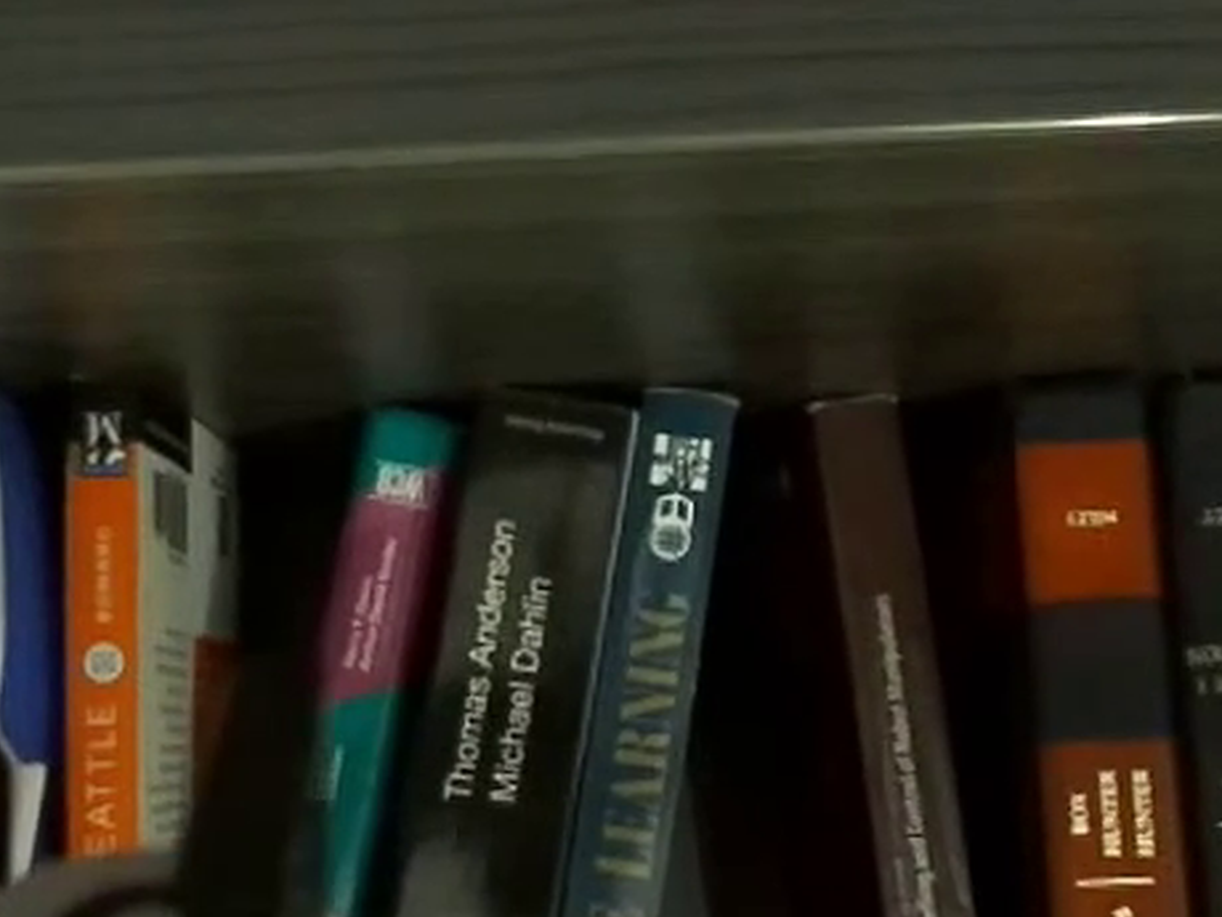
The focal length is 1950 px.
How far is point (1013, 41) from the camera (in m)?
0.264
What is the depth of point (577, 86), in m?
0.261
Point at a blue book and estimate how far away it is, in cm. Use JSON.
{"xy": [676, 493], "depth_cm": 43.0}
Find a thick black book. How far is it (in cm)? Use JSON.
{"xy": [498, 732], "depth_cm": 41.5}
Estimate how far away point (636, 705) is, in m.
0.423
